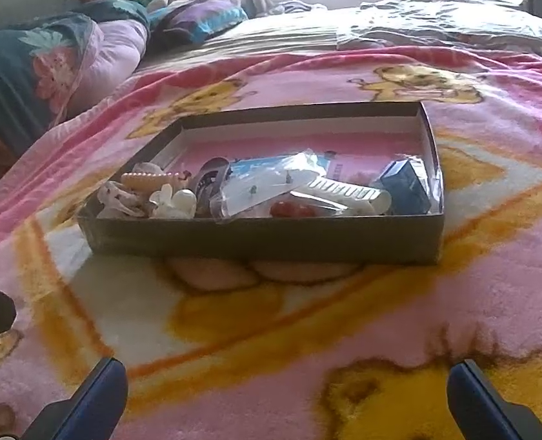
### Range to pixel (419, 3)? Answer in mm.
1436

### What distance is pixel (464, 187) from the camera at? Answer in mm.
318

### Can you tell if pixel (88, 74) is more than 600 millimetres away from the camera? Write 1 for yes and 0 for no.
1

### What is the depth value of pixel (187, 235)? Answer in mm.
295

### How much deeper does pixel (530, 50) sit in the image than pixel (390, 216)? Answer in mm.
417

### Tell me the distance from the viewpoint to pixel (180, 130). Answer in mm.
499

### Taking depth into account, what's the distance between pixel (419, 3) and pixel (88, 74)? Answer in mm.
1358

